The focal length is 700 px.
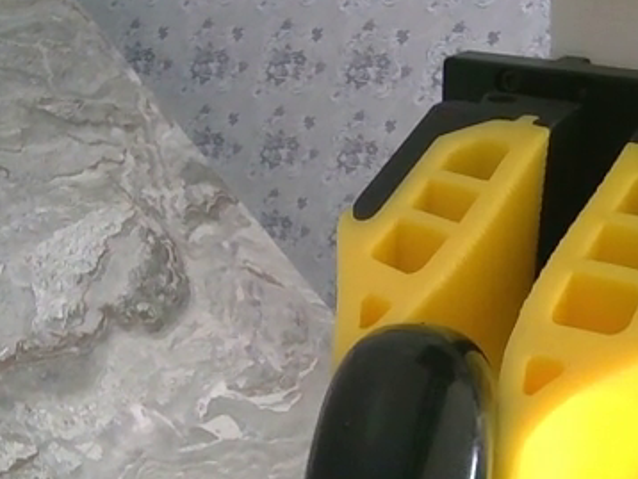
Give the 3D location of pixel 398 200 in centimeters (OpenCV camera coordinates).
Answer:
(1.4, -0.7, 12.5)

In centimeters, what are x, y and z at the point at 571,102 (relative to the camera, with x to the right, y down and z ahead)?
(5.2, -2.8, 14.4)

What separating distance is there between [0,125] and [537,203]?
48.6 centimetres

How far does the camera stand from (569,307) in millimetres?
103

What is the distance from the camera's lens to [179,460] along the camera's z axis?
453mm

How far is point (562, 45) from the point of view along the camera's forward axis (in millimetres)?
162

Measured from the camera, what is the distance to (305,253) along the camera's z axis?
0.78 meters

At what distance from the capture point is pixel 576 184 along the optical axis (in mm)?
148

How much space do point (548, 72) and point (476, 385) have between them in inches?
3.62

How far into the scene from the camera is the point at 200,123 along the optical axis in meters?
0.79

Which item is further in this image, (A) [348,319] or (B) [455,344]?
(A) [348,319]

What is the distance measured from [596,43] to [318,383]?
1.625 feet

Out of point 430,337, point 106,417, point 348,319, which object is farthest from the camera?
point 106,417

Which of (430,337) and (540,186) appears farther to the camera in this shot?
(540,186)

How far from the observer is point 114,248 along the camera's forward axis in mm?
534

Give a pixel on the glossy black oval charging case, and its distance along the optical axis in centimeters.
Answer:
[398,458], 6.7 centimeters

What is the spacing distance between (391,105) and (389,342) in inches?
25.54

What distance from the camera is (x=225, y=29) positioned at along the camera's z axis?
29.45 inches
